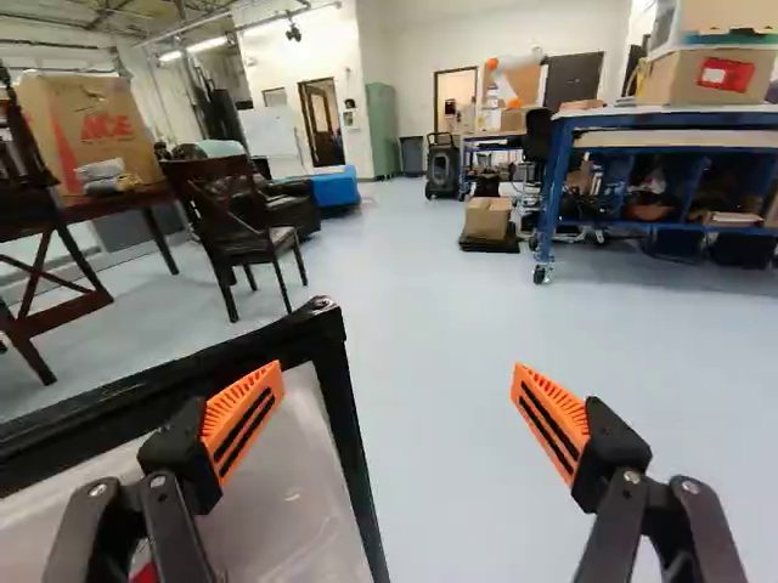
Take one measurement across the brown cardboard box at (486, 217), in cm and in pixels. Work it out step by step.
Actual span ≈ 38.5 cm
Endpoints: (465, 216), (509, 219)
Span in the image = √((509 − 465)² + (219 − 216)²) = 44 px
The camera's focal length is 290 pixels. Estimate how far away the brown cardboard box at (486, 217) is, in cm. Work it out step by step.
Depth = focal length × actual span ÷ span in the image = 290 × 38.5 ÷ 44 = 253.8 cm
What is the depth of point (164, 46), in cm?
600.4
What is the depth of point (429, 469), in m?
0.931
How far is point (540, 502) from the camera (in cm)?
82.5
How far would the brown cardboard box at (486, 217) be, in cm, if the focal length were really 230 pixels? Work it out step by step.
Depth = focal length × actual span ÷ span in the image = 230 × 38.5 ÷ 44 = 201.2 cm
